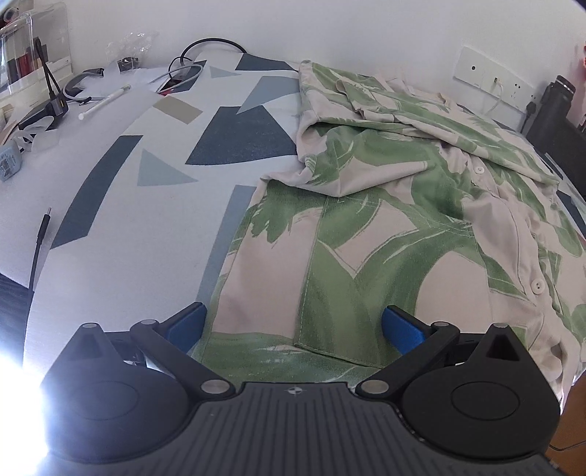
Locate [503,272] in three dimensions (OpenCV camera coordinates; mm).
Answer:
(176, 25, 180)

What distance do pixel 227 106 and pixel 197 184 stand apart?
16.5 centimetres

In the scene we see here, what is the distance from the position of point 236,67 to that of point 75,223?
404 millimetres

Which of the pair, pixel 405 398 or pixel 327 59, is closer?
pixel 405 398

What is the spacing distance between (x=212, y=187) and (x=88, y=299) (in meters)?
0.132

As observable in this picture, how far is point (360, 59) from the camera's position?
46.6 cm

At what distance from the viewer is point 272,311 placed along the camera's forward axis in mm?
155

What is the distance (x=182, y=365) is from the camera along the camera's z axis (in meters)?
0.069

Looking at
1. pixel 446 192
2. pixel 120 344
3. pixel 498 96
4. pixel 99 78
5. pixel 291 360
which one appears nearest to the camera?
pixel 120 344

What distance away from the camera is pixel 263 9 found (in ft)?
1.244

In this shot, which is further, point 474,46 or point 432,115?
point 474,46

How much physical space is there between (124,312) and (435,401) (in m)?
0.162

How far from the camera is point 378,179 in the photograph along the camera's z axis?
22.0 cm

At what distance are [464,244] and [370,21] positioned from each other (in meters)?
0.486

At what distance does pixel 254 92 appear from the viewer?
1.152 ft

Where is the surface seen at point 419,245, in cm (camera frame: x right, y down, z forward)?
(9.4, 0.1, 19.2)

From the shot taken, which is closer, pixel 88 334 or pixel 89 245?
pixel 88 334

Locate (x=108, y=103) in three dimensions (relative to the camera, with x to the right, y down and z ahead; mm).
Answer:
(-239, -180, 260)

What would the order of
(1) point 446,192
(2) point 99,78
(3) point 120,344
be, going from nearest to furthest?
(3) point 120,344, (1) point 446,192, (2) point 99,78

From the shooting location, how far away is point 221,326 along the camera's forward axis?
0.477ft

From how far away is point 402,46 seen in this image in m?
0.435

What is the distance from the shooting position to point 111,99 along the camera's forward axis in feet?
0.880

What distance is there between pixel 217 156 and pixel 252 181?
0.173ft
